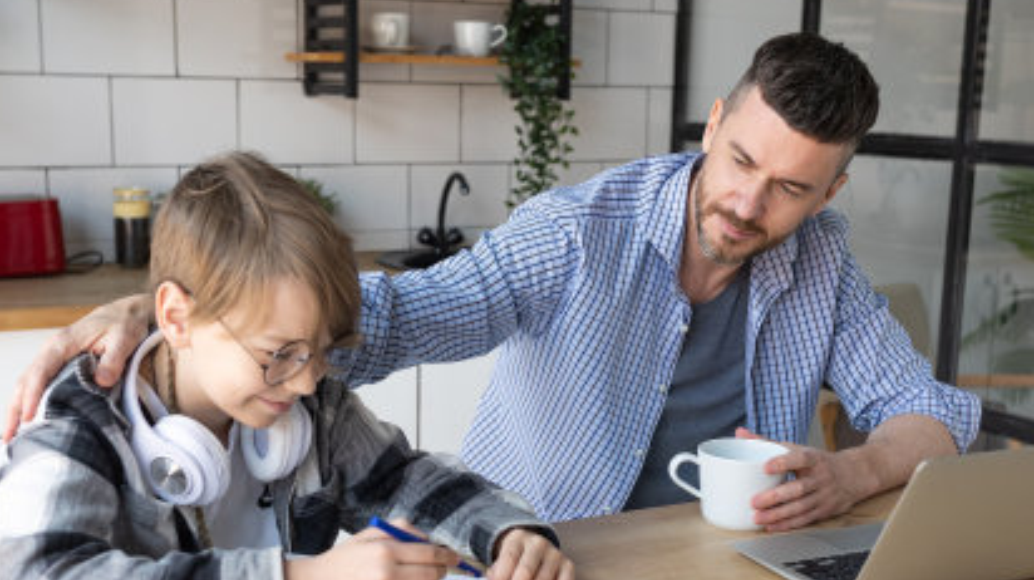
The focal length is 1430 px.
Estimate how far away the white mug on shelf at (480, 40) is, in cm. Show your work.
Opposite edges: (453, 34), (507, 34)
Real size ≈ 13.4 cm
Apparent size = 507 − 453 = 54 px
Depth = focal length × real size / apparent size = 1430 × 13.4 / 54 = 354.9 cm
